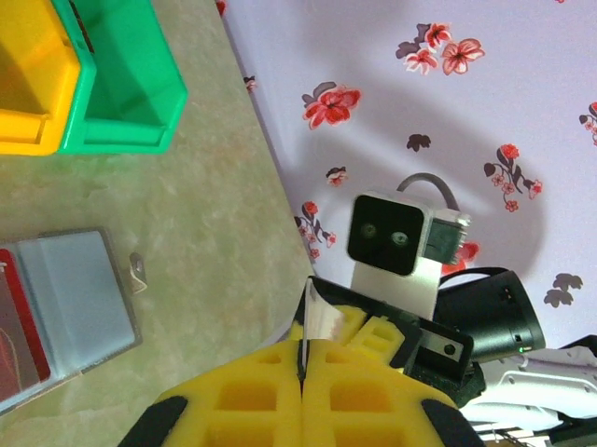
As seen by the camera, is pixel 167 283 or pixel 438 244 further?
pixel 167 283

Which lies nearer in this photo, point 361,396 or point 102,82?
point 361,396

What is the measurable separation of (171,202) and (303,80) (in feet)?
1.468

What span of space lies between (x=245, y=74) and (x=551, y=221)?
645 mm

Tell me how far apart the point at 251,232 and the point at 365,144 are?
0.307m

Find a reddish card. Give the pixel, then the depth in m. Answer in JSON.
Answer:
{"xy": [16, 327], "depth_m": 0.220}

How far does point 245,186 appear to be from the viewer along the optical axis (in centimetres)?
57.5

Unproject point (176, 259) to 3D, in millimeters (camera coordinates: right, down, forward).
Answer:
(-127, 38, 380)

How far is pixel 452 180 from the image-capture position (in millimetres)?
665

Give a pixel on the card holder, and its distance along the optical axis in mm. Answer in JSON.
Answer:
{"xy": [75, 293], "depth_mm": 261}

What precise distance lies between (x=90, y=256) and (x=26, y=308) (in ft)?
0.202

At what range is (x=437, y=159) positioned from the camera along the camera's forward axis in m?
0.669

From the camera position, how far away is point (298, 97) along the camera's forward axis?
2.426 ft

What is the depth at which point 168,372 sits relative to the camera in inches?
12.70

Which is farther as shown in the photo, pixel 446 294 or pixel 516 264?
pixel 516 264

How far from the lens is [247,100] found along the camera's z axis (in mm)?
699

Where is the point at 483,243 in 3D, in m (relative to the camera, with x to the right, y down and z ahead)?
(0.335, 0.037, 0.659)

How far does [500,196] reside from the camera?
643 millimetres

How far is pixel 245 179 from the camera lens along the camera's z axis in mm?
584
